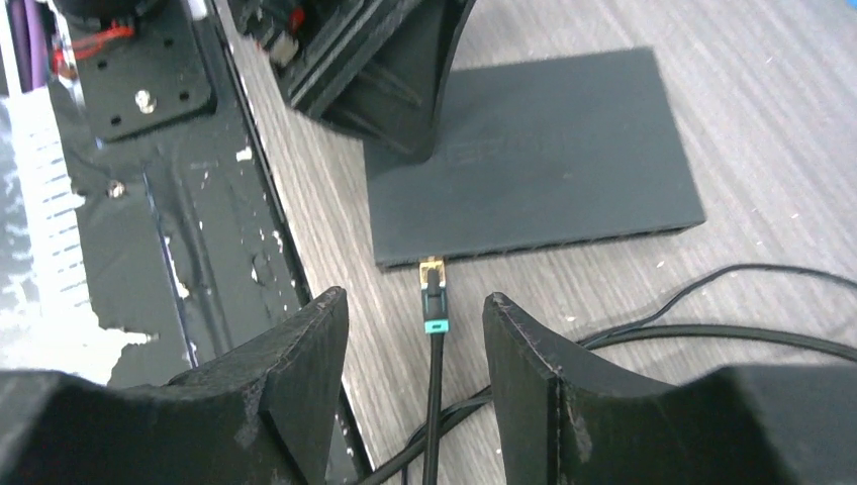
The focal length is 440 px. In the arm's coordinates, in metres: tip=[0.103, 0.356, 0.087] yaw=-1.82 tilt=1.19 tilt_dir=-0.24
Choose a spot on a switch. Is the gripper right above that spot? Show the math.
Switch: at (535, 152)
Where the gripper would land: (421, 329)
Offset right in the picture ≈ 0.058 m
Offset up in the picture ≈ 0.082 m
Picture right, in the arm's axes = (cos(yaw), sin(yaw)) = (cos(-1.82), sin(-1.82)) = (-0.247, -0.969)
Picture up, in the arm's axes = (-sin(yaw), cos(yaw)) = (0.969, -0.247)
Move = offset right × picture right + offset up × picture up = 0.058 × (-0.247, -0.969) + 0.082 × (0.969, -0.247) = (0.065, -0.076) m
Target = tip + move = (0.103, 0.356) + (0.065, -0.076) = (0.168, 0.280) m
Distance to move = √(0.065² + (-0.076)²) = 0.100 m
Lined up (within 0.02 m)? 0.100 ≥ 0.02, so no
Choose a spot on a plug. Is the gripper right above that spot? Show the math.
Plug: at (436, 297)
Where the gripper would land: (421, 329)
Offset right in the picture ≈ 0.007 m
Offset up in the picture ≈ 0.012 m
Picture right, in the arm's axes = (cos(yaw), sin(yaw)) = (cos(-1.82), sin(-1.82)) = (-0.247, -0.969)
Picture up, in the arm's axes = (-sin(yaw), cos(yaw)) = (0.969, -0.247)
Move = offset right × picture right + offset up × picture up = 0.007 × (-0.247, -0.969) + 0.012 × (0.969, -0.247) = (0.010, -0.010) m
Target = tip + move = (0.103, 0.356) + (0.010, -0.010) = (0.113, 0.346) m
Distance to move = √(0.010² + (-0.010)²) = 0.014 m
Lined up (within 0.02 m)? 0.014 < 0.02, so yes
